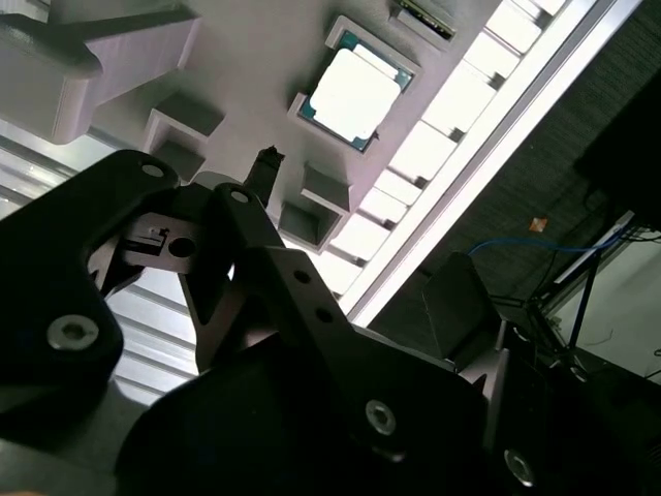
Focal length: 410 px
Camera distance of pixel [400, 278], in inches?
13.1 in
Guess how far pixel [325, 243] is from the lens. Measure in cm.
26.5 cm
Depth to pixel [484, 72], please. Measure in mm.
250 mm
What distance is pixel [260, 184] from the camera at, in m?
0.135 m
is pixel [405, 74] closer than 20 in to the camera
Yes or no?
Yes
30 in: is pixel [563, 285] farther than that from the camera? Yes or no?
Yes
